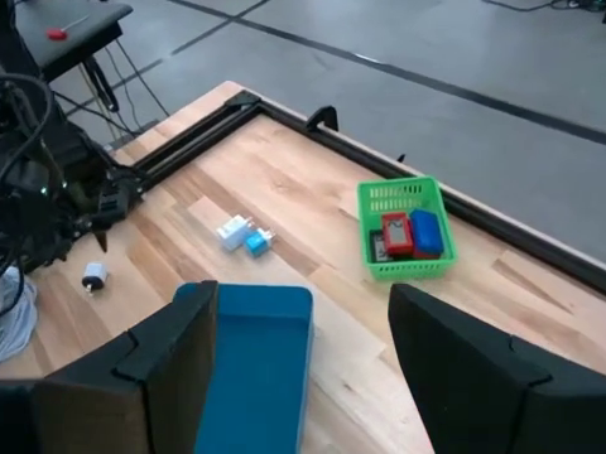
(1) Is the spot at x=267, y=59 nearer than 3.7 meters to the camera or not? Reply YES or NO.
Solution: YES
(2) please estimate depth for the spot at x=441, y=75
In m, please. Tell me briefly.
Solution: Close to 2.44 meters.
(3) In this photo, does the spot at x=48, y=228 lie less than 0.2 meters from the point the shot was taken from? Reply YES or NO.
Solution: NO
